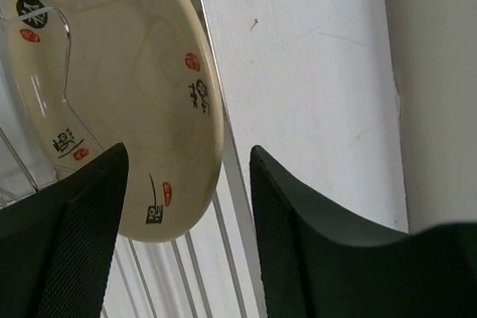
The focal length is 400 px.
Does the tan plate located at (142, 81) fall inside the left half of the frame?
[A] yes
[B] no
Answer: A
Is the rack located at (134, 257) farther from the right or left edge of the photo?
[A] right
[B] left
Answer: A
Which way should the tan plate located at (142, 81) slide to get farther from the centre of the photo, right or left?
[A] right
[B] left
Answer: B
